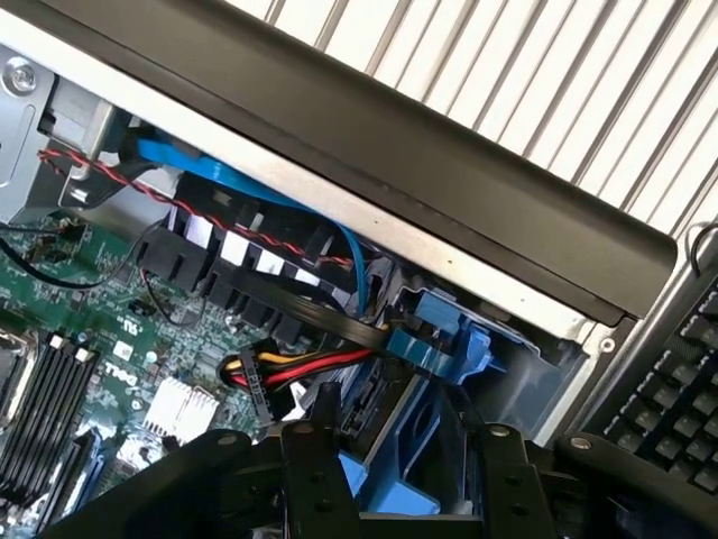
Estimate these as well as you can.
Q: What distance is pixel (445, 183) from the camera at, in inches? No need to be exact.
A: About 6 in
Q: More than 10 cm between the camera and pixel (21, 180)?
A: Yes
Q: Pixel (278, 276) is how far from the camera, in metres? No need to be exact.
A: About 0.22 m
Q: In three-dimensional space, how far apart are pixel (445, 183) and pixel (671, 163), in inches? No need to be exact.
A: About 10 in
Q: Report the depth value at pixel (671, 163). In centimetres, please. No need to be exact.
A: About 30 cm
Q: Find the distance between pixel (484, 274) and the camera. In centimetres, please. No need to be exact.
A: About 15 cm
